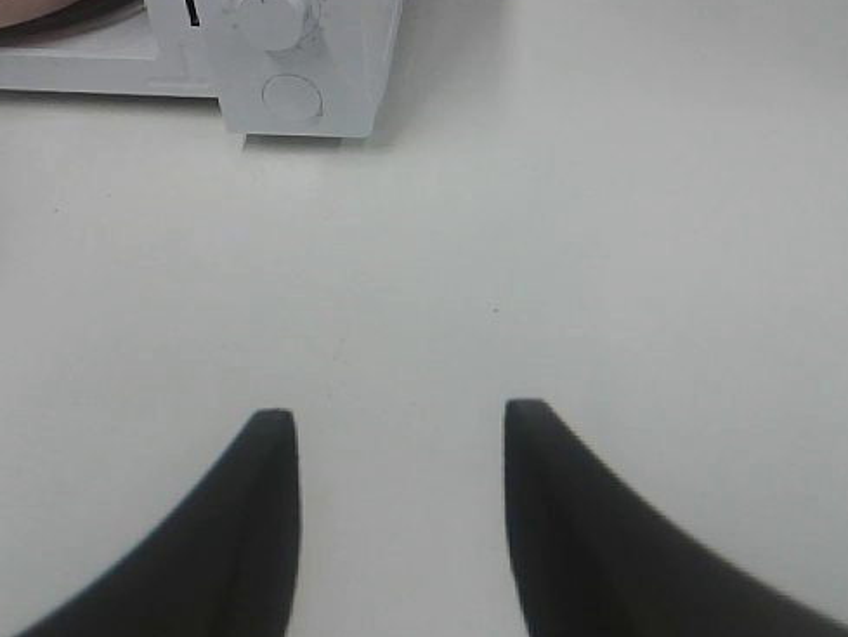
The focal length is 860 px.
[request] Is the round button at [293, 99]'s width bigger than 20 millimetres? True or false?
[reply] true
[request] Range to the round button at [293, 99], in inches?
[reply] 20.0 inches
